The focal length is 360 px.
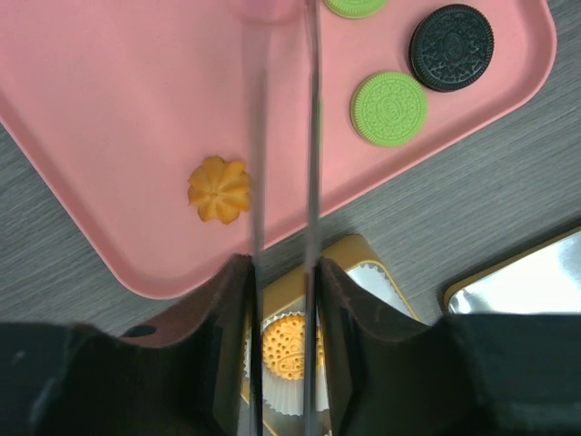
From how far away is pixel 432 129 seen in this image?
223 millimetres

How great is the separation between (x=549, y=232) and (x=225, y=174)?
0.729ft

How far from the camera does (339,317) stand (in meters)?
0.084

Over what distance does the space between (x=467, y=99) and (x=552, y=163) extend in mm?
74

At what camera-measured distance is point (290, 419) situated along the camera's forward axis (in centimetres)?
24.3

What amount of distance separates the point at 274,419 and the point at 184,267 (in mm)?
118

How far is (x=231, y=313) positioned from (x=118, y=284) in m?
0.196

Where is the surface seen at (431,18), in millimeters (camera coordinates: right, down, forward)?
(79, -113, 197)

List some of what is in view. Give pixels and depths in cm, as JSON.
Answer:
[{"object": "orange flower cookie", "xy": [219, 189], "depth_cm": 22.0}, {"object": "pink tray", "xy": [110, 110], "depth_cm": 22.0}]

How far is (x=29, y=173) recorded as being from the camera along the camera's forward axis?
0.232 m

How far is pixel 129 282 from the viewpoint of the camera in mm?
239

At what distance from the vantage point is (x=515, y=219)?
0.240 m

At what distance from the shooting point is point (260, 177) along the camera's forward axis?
0.230 metres

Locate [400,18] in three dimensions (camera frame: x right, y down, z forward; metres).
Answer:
(0.064, -0.118, 0.207)

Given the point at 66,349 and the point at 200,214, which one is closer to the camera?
the point at 66,349

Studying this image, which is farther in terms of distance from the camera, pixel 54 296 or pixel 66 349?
pixel 54 296

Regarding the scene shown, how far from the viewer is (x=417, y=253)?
0.246 metres
